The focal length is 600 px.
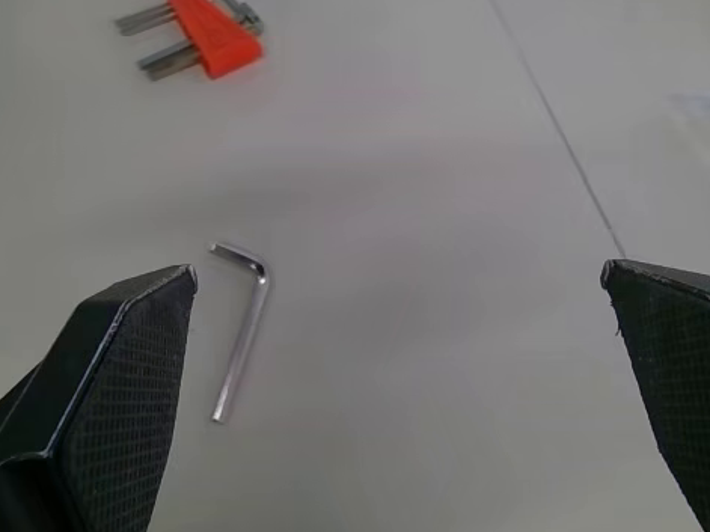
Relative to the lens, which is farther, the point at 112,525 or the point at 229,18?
the point at 229,18

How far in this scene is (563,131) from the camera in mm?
360

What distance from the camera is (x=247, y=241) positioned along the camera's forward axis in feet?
0.817

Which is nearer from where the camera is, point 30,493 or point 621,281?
point 30,493

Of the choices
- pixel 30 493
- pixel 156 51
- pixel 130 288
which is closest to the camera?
pixel 30 493

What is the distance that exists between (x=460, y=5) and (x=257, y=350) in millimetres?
258

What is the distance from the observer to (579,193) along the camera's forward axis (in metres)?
0.343

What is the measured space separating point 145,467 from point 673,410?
0.073 m

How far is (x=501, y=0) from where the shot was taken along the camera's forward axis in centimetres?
38.4

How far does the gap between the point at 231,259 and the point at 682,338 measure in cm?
18.7

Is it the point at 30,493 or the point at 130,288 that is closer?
the point at 30,493

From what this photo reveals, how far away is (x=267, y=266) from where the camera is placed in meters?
0.247

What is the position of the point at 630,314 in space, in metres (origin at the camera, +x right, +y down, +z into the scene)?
(0.044, 0.008, 0.097)

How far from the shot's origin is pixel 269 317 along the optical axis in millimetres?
239

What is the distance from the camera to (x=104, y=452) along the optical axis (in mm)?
65

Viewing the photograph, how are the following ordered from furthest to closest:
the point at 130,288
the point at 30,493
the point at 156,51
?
the point at 156,51, the point at 130,288, the point at 30,493

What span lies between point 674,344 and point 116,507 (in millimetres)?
76

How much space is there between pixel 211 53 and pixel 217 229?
0.088 metres

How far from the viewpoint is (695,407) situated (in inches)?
3.16

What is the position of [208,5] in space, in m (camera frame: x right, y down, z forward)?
(-0.071, -0.126, 0.280)

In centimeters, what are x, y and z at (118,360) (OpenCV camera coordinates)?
(-2.8, 1.1, 6.9)

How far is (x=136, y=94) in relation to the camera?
0.255 m

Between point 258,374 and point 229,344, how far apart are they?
1.6 cm
